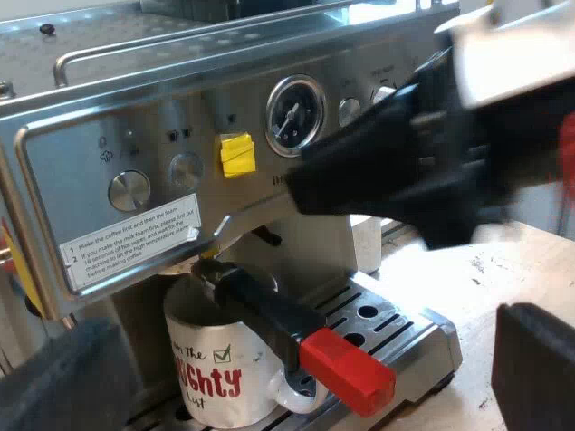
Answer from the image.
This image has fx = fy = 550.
<question>Please determine whether the pressure gauge at column 294, row 114 is closer to the camera than the espresso machine at column 134, row 116. True or false?</question>
<answer>false</answer>
<question>Please determine whether the white mug at column 211, row 378 is closer to the camera than the surface at column 23, row 70. True or false?</question>
<answer>false</answer>
<question>Please determine whether the white instruction label at column 134, row 241 is closer to the camera than the surface at column 212, row 262. True or false?</question>
<answer>true</answer>
<question>Please determine whether the round knob at column 129, row 190 is closer to the camera than the light wooden tabletop at column 469, row 279. True or false?</question>
<answer>true</answer>
<question>Please determine whether the metal rail at column 152, row 42 is closer to the camera than the surface at column 406, row 14. True or false?</question>
<answer>true</answer>
<question>Please determine whether the surface at column 240, row 121 is closer to the camera than the surface at column 44, row 242. True or false?</question>
<answer>false</answer>
